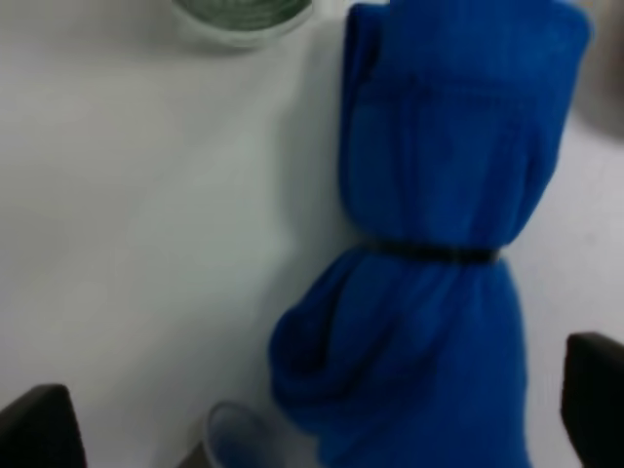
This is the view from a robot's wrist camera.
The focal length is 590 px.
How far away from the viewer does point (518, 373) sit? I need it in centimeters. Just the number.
15.6

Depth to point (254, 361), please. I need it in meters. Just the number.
0.199

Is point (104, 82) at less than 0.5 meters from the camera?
Yes

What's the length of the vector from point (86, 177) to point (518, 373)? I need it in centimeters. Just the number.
14.5

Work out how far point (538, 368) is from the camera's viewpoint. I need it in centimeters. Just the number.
20.3

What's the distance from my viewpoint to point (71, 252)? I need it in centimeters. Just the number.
19.6

